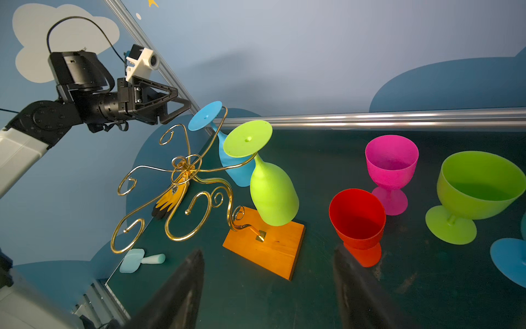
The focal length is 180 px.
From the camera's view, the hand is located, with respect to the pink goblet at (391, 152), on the left.
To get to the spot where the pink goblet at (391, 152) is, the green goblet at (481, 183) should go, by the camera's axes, 90 mm to the left, 47 mm up and 83 mm forward.
